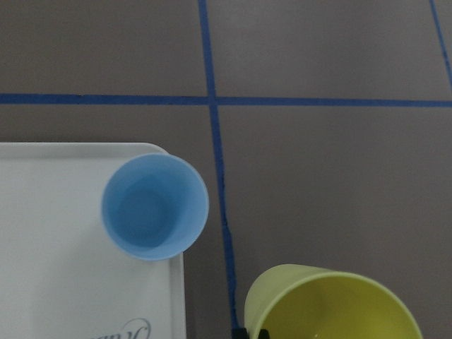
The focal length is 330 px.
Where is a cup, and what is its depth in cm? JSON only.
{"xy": [156, 197], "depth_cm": 30.7}
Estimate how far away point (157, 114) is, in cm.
33.5
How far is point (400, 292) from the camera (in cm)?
39.7
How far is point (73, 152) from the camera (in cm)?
29.3
